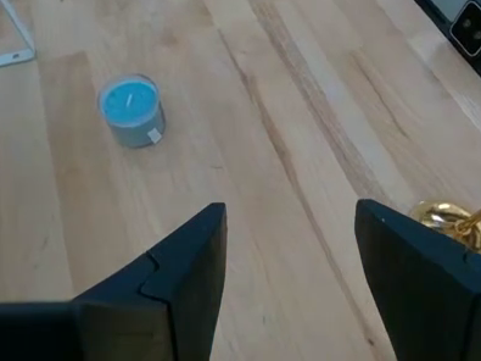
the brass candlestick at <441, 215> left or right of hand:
right
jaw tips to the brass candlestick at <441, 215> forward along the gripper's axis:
0.183 metres
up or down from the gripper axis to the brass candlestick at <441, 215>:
down
